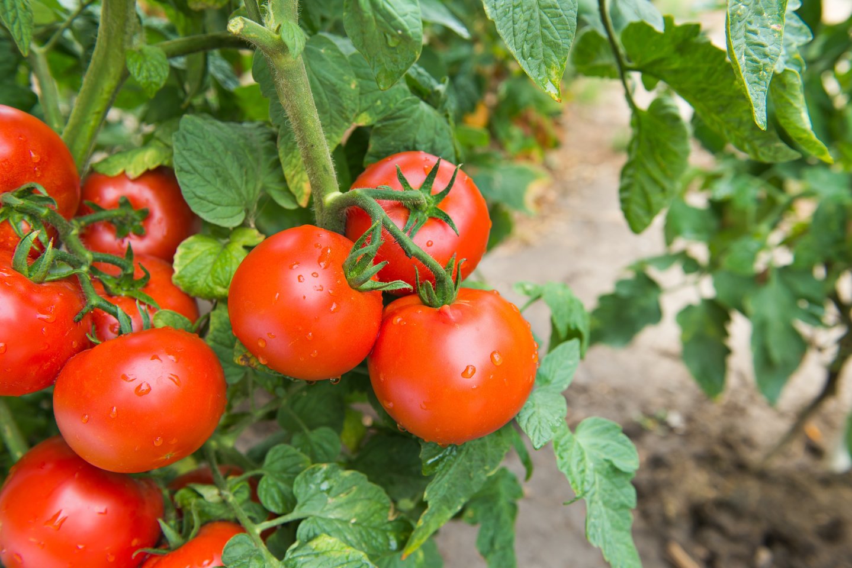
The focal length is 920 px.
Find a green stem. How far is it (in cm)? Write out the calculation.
Pixel: (296, 104)
Edges: (273, 0), (330, 226)
Size in pixels = sqrt((330 - 273)**2 + (226 - 0)**2) = 233 px
Real size ~ 8.7 cm
Distance = focal length * real size / size in pixels = 920 * 8.7 / 233 = 34.4 cm
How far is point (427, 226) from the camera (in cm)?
35.3
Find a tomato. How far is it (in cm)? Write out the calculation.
Pixel: (141, 399)
Edges: (57, 423), (224, 376)
Size in pixels = sqrt((224 - 57)**2 + (423 - 376)**2) = 173 px
Real size ~ 6.4 cm
Distance = focal length * real size / size in pixels = 920 * 6.4 / 173 = 34.0 cm
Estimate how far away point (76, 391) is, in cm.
33.7
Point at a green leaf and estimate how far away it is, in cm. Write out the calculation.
Pixel: (703, 83)
Edges: (633, 22), (788, 160)
Size in pixels = sqrt((788 - 633)**2 + (160 - 22)**2) = 208 px
Real size ~ 9.4 cm
Distance = focal length * real size / size in pixels = 920 * 9.4 / 208 = 41.6 cm
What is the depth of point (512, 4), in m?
0.326
